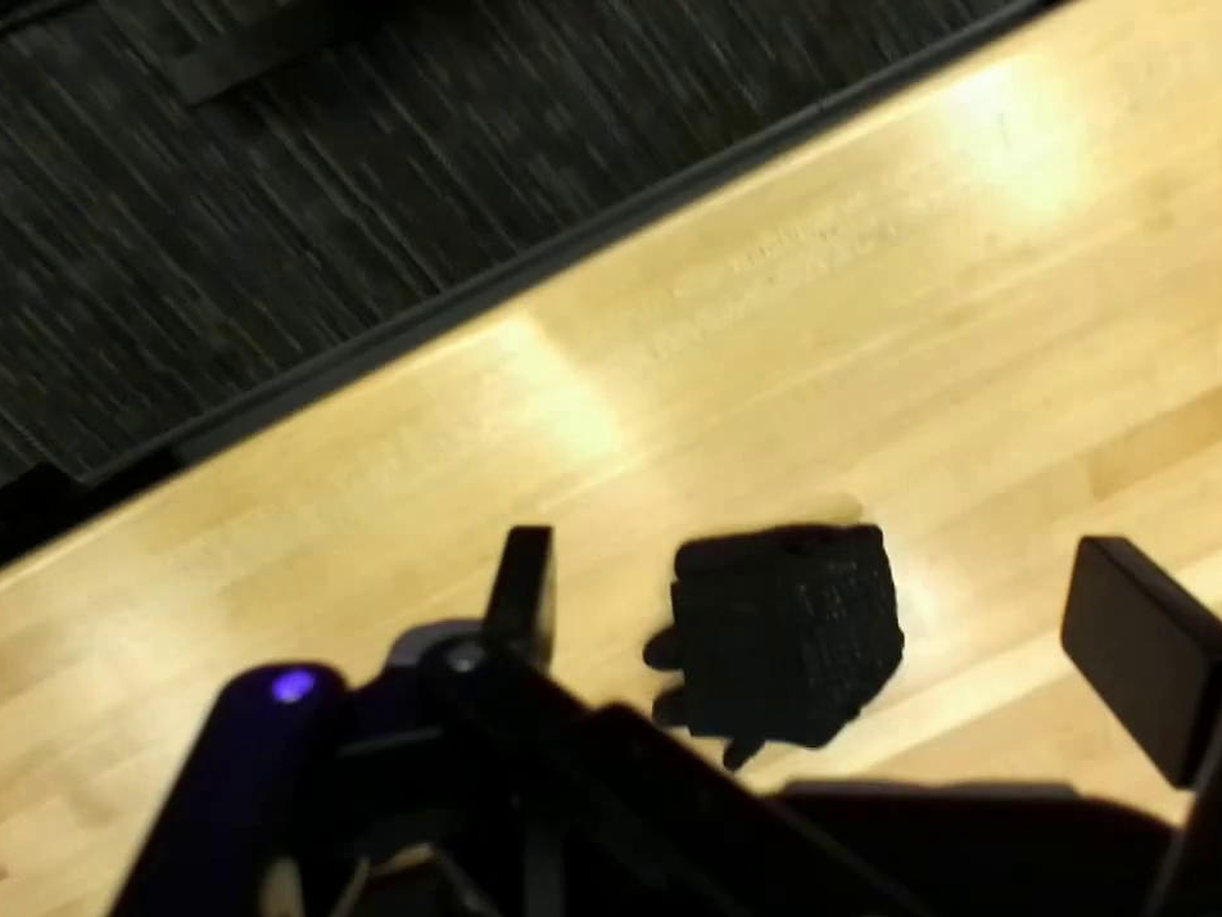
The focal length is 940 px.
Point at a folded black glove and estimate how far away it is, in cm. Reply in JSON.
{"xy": [784, 636], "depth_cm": 41.7}
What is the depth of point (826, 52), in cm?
124.3
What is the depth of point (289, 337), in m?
1.305
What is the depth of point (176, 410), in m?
1.323
